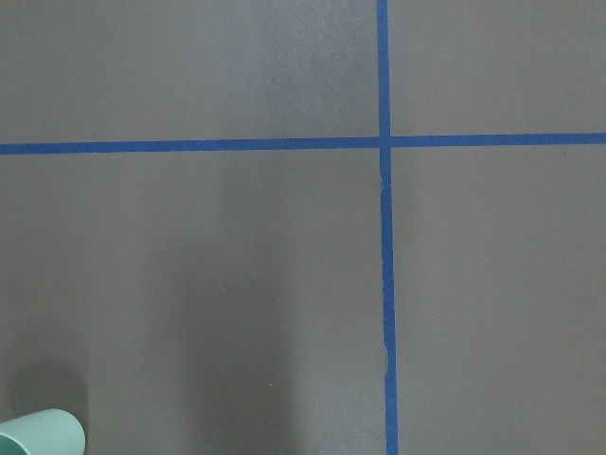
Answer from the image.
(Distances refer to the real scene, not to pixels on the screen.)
The spot at pixel x=294, y=32 from the spot at pixel x=197, y=357, distance? Tell me briefly. Answer: approx 31.3 centimetres
Camera-to-spot at pixel x=405, y=209 range? Tell me briefly. Answer: Roughly 39.6 centimetres.
Work out how far the spot at pixel x=197, y=357 is from the camera's viewpoint. Tell me briefly. Answer: Depth: 38.8 centimetres.
Depth to the spot at pixel x=183, y=286, please. Answer in a sentence. Answer: I'd say 39.4 centimetres.
For the log: distance between the spot at pixel x=196, y=27 and the spot at pixel x=451, y=99? Tell me briefly. Answer: About 24.9 centimetres.
